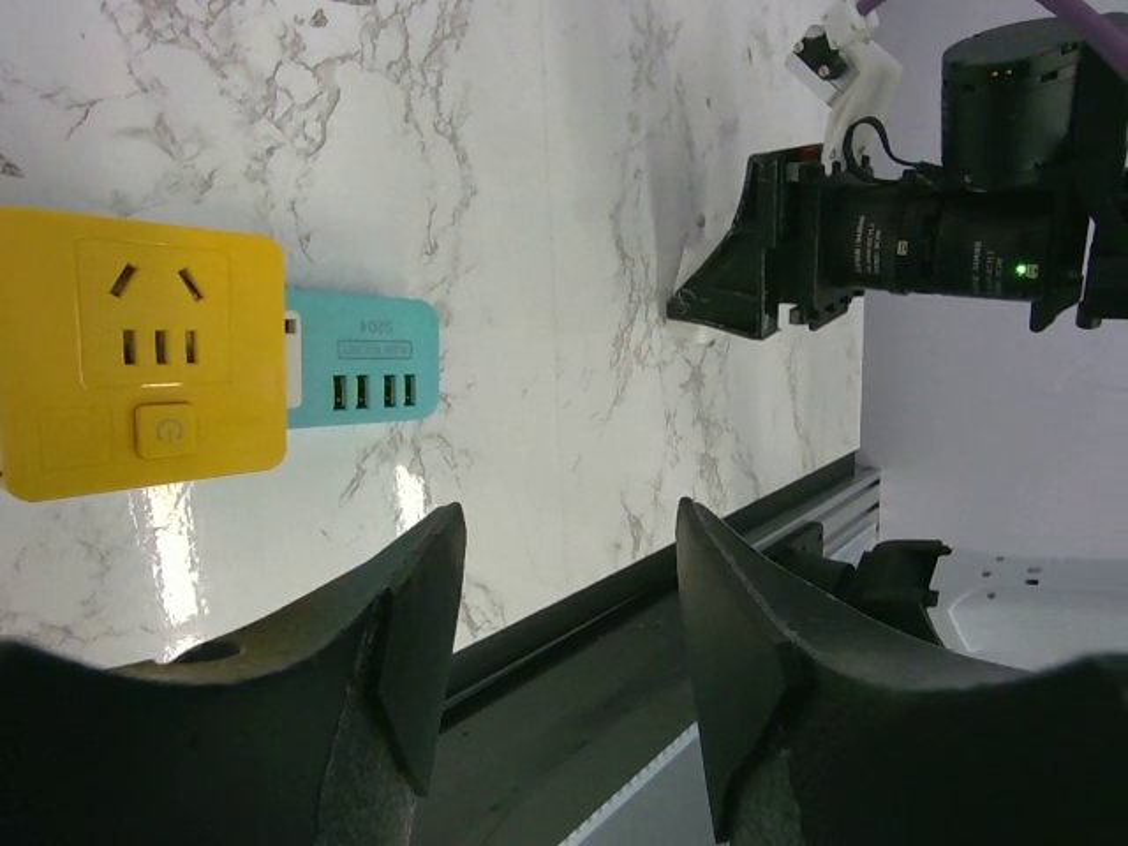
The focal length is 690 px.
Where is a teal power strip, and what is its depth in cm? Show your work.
Position in the image: (362, 365)
Opposite edges: (362, 295), (362, 423)
Apparent size = 423 − 295 = 128 px
Actual size ≈ 4.8 cm
Depth = focal length × actual size ÷ apparent size = 690 × 4.8 ÷ 128 = 25.9 cm
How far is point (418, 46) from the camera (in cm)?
30.3
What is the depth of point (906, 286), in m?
0.36
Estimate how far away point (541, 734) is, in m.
0.40
